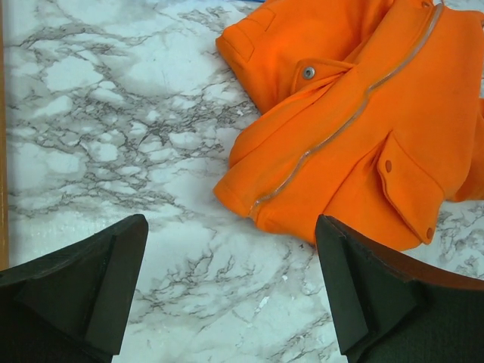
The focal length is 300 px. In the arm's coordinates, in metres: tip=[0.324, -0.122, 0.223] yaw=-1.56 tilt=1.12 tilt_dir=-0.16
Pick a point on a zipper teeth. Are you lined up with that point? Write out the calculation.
Zipper teeth: at (338, 132)
Spot straight below the gripper: (178, 237)
Gap right in the image ≈ 0.169 m
Gap up in the image ≈ 0.119 m
Image right, in the arm's axes = (cos(yaw), sin(yaw)) = (cos(-1.56), sin(-1.56)) = (0.011, -1.000)
Image up, in the arm's axes = (-sin(yaw), cos(yaw)) = (1.000, 0.011)
Move = gap right * image right + gap up * image up = 0.169 * (0.011, -1.000) + 0.119 * (1.000, 0.011) = (0.121, -0.168) m
Target = tip + move = (0.324, -0.122) + (0.121, -0.168) = (0.445, -0.290) m
Distance to move = sqrt(0.121^2 + (-0.168)^2) = 0.207 m
Lined up (within 0.02 m)? 0.207 >= 0.02, so no
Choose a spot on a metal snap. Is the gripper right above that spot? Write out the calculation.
Metal snap: at (310, 71)
Spot straight below the gripper: (178, 237)
Gap right in the image ≈ 0.128 m
Gap up in the image ≈ 0.184 m
Image right, in the arm's axes = (cos(yaw), sin(yaw)) = (cos(-1.56), sin(-1.56)) = (0.011, -1.000)
Image up, in the arm's axes = (-sin(yaw), cos(yaw)) = (1.000, 0.011)
Move = gap right * image right + gap up * image up = 0.128 * (0.011, -1.000) + 0.184 * (1.000, 0.011) = (0.185, -0.126) m
Target = tip + move = (0.324, -0.122) + (0.185, -0.126) = (0.509, -0.248) m
Distance to move = sqrt(0.185^2 + (-0.126)^2) = 0.224 m
Lined up (within 0.02 m)? 0.224 >= 0.02, so no
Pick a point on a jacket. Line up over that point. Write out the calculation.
Jacket: at (367, 136)
Spot straight below the gripper: (178, 237)
Gap right in the image ≈ 0.216 m
Gap up in the image ≈ 0.123 m
Image right, in the arm's axes = (cos(yaw), sin(yaw)) = (cos(-1.56), sin(-1.56)) = (0.011, -1.000)
Image up, in the arm's axes = (-sin(yaw), cos(yaw)) = (1.000, 0.011)
Move = gap right * image right + gap up * image up = 0.216 * (0.011, -1.000) + 0.123 * (1.000, 0.011) = (0.125, -0.215) m
Target = tip + move = (0.324, -0.122) + (0.125, -0.215) = (0.449, -0.337) m
Distance to move = sqrt(0.125^2 + (-0.215)^2) = 0.249 m
Lined up already (within 0.02 m)? 0.249 >= 0.02, so no
